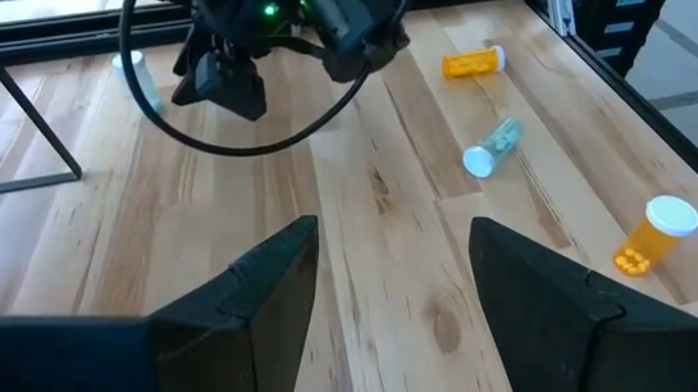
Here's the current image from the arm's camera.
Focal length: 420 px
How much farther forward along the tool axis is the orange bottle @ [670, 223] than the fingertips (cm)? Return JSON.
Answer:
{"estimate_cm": 12.4}
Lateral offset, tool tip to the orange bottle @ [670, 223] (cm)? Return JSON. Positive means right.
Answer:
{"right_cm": 17.3}
